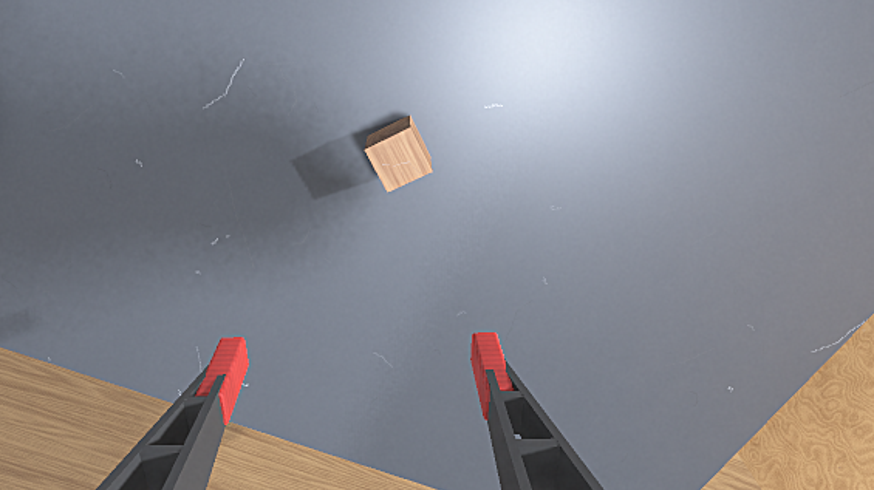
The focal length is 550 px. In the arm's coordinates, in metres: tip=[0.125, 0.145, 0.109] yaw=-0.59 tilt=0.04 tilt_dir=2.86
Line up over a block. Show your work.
Block: pixel (398, 153)
Going straight down, the gripper lands at: (380, 185)
Offset right in the image ≈ 0.010 m
Offset up in the image ≈ 0.025 m
Image right, in the arm's axes = (cos(yaw), sin(yaw)) = (cos(-0.59), sin(-0.59)) = (0.831, -0.556)
Image up, in the arm's axes = (-sin(yaw), cos(yaw)) = (0.556, 0.831)
Move = offset right * image right + offset up * image up = 0.010 * (0.831, -0.556) + 0.025 * (0.556, 0.831) = (0.022, 0.015) m
Goal = tip + move = (0.125, 0.145) + (0.022, 0.015) = (0.147, 0.160) m
Length of the move = sqrt(0.022^2 + 0.015^2) = 0.027 m
Lined up already (within 0.02 m)? 0.027 >= 0.02, so no
